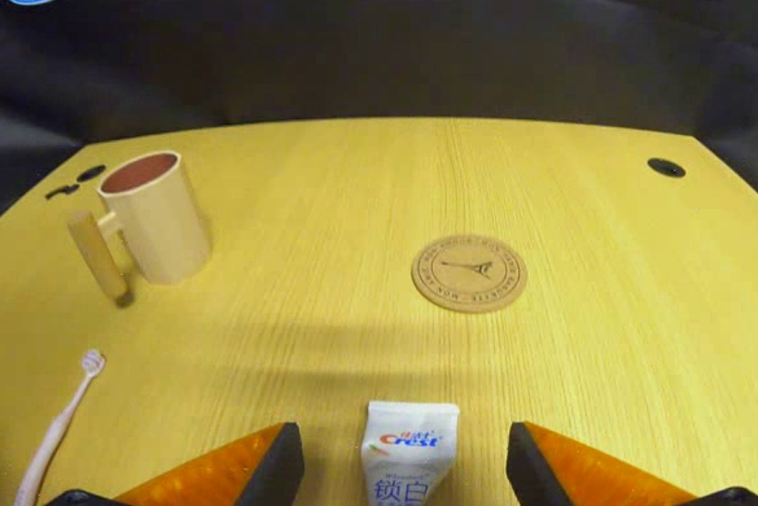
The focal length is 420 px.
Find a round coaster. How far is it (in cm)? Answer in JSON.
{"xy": [469, 274], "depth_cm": 32.7}
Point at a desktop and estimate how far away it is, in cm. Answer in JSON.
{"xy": [661, 357], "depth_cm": 24.4}
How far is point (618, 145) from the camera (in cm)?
49.9
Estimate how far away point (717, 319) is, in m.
0.259
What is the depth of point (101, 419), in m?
0.218
